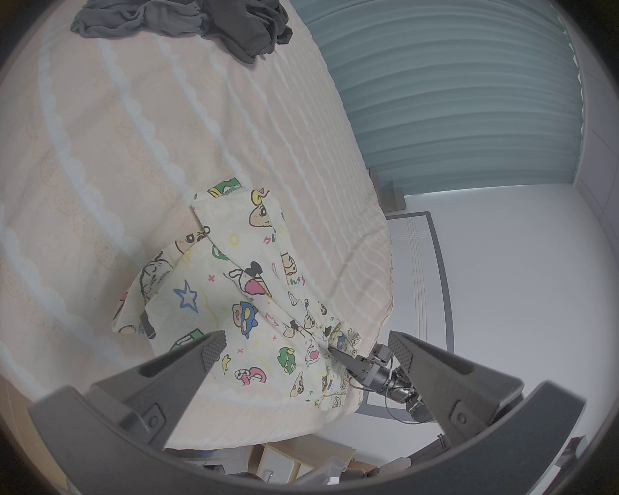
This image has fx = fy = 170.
### Estimate depth: pixel <242, 191>.
21 cm.

### Estimate how far from the lens pixel <411, 260> is.
112 cm.

### What depth would a depth sensor at the camera report for pixel <292, 207>?
31 cm.

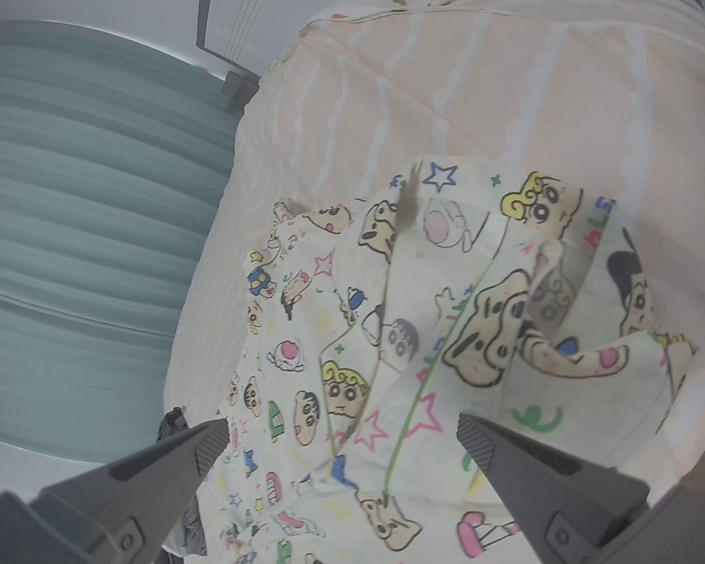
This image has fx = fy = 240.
### Estimate depth: pixel <270, 417>.
25 cm.

### Estimate how far from the lens pixel <397, 452> is.
11 cm.

### What depth would a depth sensor at the camera report for pixel <335, 366>?
19 cm.

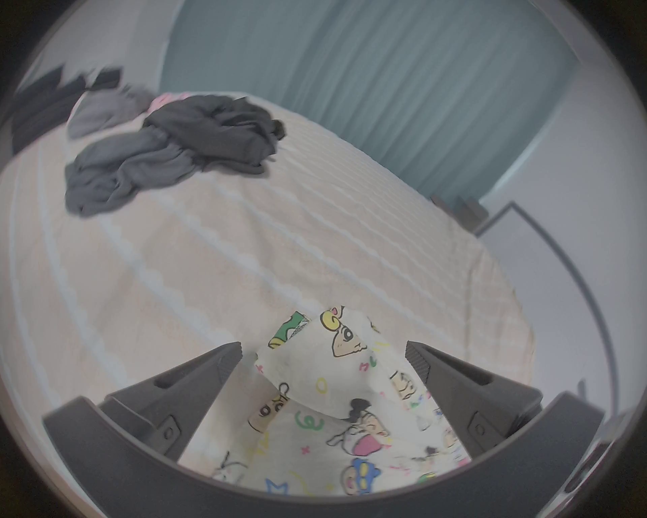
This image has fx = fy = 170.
### Estimate depth: pixel <468, 252>.
62 cm.

### Estimate how far from the lens pixel <409, 208> is.
63 cm.

### What depth would a depth sensor at the camera report for pixel <444, 181>?
121 cm.

